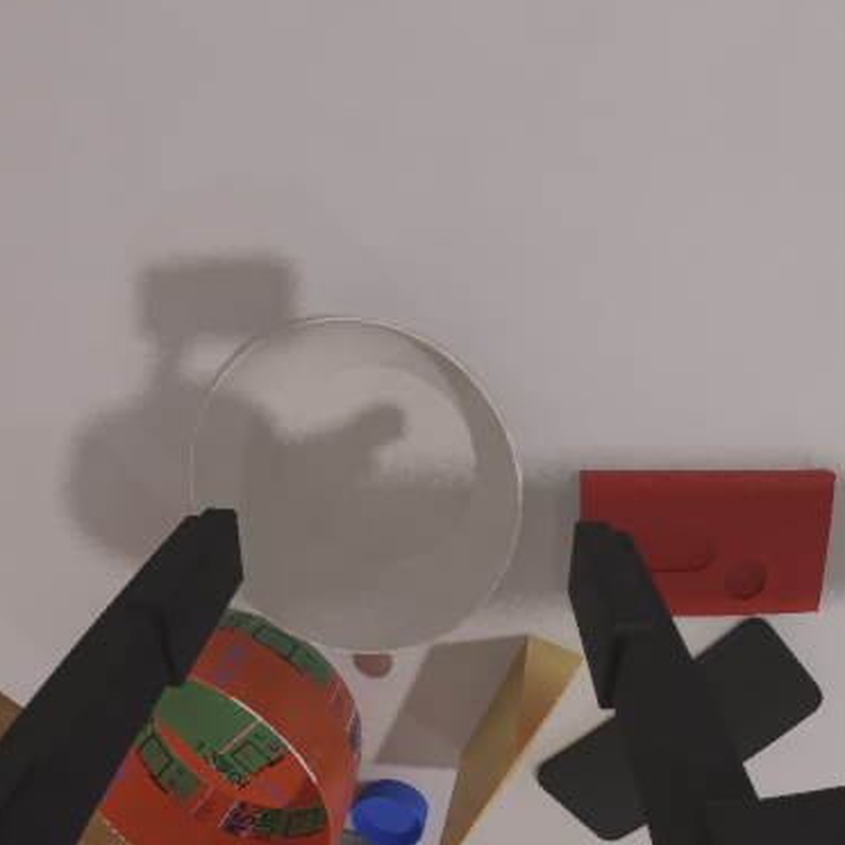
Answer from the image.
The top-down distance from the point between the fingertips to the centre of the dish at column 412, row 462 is 6.3 cm.
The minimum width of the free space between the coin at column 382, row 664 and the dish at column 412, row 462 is 3.6 cm.
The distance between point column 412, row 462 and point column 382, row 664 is 11.4 cm.
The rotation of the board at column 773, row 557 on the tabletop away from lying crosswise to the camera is 2 degrees.
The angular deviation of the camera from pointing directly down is 15 degrees.
